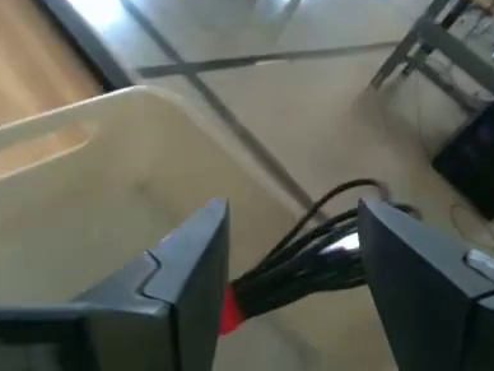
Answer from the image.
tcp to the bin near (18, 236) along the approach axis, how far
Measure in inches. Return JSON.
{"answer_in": 3.3}
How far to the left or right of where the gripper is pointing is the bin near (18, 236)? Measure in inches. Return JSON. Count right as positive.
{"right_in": -5.4}
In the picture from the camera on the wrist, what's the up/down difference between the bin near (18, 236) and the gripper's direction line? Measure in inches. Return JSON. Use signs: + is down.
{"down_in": 2.3}
